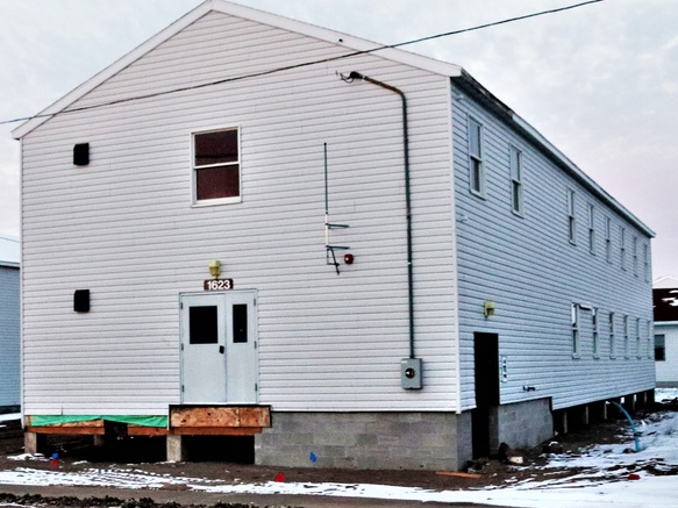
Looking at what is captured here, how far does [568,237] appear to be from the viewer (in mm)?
25267

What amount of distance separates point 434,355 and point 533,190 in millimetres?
6700

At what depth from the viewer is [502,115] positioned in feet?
64.2

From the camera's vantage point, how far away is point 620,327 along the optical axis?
103 ft

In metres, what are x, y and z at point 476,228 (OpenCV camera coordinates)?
(2.35, -0.44, 17.95)

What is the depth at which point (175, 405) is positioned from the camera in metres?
18.7

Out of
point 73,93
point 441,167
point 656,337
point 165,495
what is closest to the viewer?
point 165,495

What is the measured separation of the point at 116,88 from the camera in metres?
19.7

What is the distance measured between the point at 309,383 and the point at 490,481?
3.69 metres

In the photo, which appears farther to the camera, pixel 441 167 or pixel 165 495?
pixel 441 167

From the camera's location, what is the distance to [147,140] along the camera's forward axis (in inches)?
763

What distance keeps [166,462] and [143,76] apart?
7094mm

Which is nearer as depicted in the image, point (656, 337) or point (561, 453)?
point (561, 453)

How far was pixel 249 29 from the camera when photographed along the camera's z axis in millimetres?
18652

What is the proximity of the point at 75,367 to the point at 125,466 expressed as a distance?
245 centimetres

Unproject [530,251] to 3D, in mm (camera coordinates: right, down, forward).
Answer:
(3980, -49, 21731)

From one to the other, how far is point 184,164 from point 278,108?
209 centimetres

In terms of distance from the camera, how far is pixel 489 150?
1904 centimetres

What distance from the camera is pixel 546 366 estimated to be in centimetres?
2223

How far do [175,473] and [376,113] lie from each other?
268 inches

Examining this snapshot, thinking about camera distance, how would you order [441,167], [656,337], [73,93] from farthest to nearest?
[656,337] > [73,93] > [441,167]

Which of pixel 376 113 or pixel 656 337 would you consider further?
pixel 656 337

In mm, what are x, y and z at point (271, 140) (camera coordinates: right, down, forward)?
(-1174, -1985, 18315)
